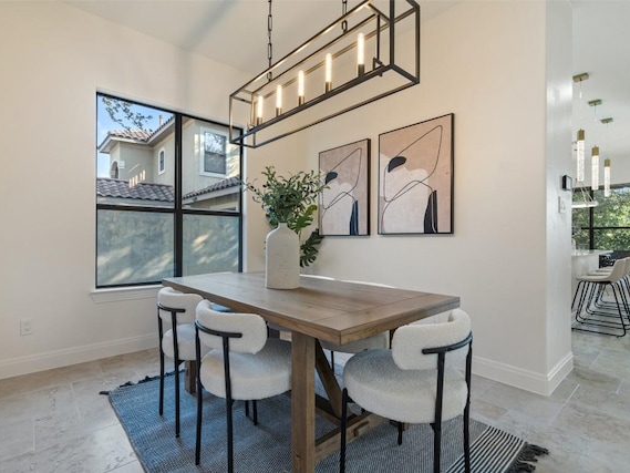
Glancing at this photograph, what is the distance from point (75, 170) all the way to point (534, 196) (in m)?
3.73

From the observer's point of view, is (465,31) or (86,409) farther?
(465,31)

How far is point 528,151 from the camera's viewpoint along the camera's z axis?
2364 mm

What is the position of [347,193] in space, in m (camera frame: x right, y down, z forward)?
(0.37, -0.50, 3.77)

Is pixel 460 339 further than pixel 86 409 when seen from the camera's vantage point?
No

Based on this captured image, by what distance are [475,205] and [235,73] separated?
308 centimetres

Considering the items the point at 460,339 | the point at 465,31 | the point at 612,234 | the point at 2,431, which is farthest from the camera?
the point at 612,234

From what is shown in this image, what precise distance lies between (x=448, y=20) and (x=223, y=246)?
3.23 meters

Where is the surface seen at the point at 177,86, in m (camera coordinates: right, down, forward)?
(-1.46, -1.58, 3.44)

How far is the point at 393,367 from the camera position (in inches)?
58.1

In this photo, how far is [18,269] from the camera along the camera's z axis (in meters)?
2.60

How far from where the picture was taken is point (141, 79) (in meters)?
3.20

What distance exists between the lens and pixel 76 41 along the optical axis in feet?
9.37

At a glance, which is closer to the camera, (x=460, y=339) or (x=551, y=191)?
(x=460, y=339)

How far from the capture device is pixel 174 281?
7.68 feet

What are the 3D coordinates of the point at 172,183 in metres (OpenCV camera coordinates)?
(-1.56, -0.58, 3.53)

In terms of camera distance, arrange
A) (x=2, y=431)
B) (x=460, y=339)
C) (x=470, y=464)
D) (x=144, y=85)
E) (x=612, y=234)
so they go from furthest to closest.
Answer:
(x=612, y=234), (x=144, y=85), (x=2, y=431), (x=470, y=464), (x=460, y=339)

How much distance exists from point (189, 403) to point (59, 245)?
5.97ft

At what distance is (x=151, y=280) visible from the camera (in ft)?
11.1

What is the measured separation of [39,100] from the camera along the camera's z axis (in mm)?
2678

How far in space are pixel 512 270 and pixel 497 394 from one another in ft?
2.96

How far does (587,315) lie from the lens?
4604 millimetres

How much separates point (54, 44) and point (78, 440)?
3.05 metres
